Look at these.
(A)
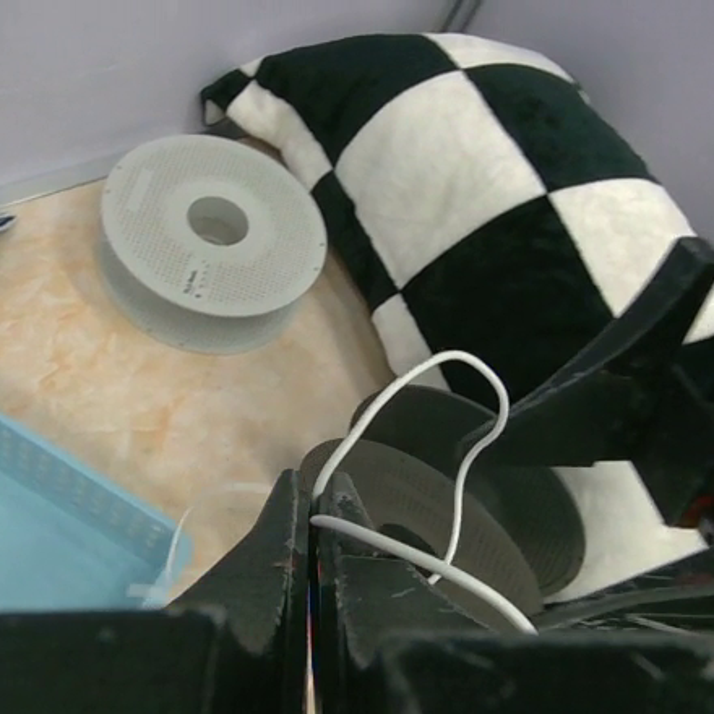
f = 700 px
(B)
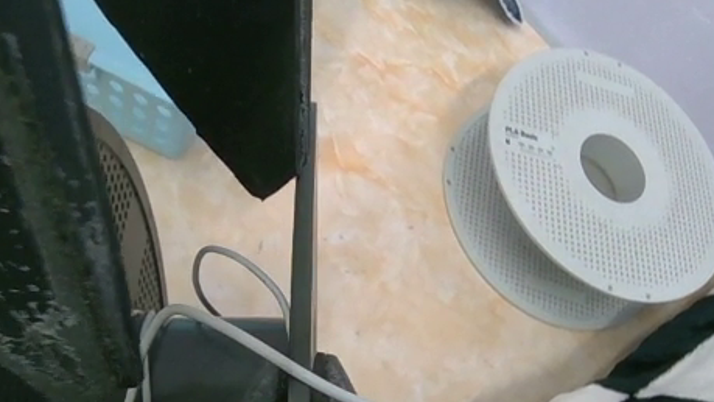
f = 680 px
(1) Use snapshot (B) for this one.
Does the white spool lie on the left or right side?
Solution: right
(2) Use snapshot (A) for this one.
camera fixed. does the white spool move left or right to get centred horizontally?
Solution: right
